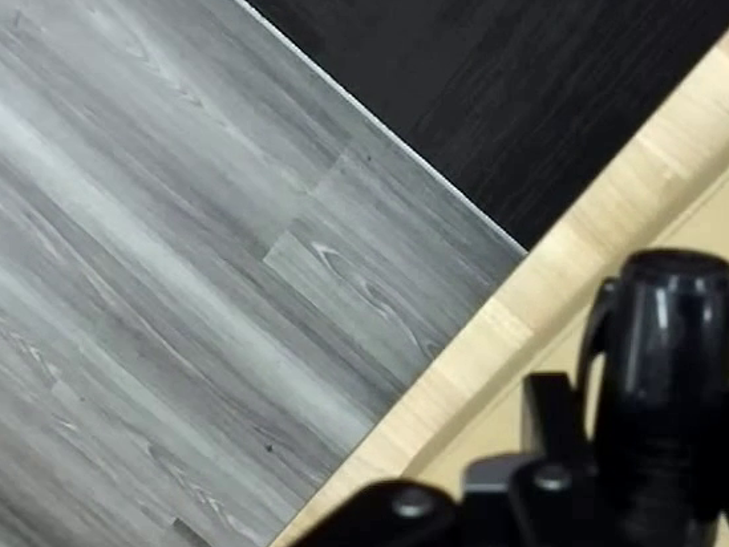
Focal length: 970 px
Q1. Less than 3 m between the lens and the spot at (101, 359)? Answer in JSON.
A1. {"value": true}

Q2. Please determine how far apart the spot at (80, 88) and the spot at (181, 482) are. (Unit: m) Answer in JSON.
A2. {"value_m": 0.62}

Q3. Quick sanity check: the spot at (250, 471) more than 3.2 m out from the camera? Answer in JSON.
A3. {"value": false}

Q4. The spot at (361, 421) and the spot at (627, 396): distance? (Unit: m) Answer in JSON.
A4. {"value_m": 1.31}

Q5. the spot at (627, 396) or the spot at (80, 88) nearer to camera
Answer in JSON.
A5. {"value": "spot at (627, 396)"}

